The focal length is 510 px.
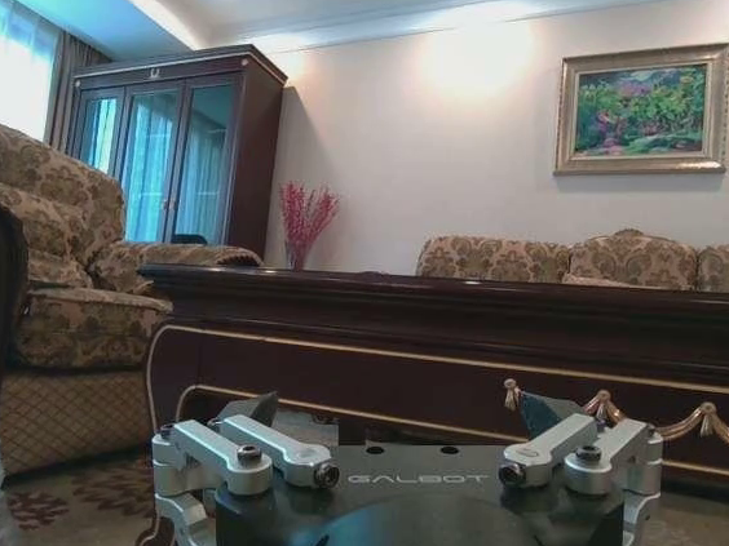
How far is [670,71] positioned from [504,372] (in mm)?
2680

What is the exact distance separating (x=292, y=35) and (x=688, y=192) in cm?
273.4

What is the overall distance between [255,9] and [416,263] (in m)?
2.176

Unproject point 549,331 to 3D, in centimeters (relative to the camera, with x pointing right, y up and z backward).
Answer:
(23.3, -7.3, -63.1)

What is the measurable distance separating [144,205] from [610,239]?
2.900 meters

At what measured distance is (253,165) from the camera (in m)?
3.308

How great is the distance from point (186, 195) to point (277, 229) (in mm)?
613

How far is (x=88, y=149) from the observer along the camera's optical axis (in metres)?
3.800

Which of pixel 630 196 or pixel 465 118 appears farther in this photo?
pixel 465 118

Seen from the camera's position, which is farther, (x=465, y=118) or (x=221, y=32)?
(x=221, y=32)

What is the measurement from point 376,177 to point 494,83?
0.889 metres

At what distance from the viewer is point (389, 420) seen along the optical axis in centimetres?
70.4

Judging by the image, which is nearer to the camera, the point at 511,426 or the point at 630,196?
the point at 511,426

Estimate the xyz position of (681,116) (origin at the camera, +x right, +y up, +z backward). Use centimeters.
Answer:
(162.3, 80.1, -255.8)

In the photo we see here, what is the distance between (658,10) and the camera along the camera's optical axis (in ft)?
8.833

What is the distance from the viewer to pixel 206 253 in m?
1.743

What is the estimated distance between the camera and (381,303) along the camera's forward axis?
2.344 feet

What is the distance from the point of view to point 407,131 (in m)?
3.169

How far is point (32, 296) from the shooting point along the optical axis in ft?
3.641

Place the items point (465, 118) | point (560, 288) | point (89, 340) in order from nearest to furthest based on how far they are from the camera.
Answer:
point (560, 288)
point (89, 340)
point (465, 118)

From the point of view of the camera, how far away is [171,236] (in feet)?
10.803

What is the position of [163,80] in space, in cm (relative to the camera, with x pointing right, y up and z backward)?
(-136.2, 130.6, -347.3)

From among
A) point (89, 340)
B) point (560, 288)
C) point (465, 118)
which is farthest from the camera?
point (465, 118)
